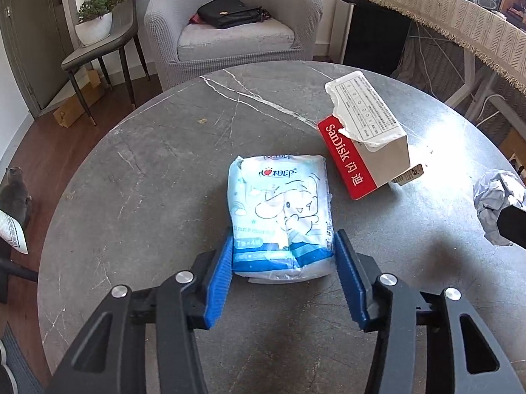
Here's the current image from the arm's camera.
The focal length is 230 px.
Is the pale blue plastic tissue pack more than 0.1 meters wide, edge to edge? no
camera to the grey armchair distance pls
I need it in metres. 0.786 meters
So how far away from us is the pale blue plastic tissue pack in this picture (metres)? 0.116 meters
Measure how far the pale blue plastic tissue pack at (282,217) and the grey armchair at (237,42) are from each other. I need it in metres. 0.878 meters
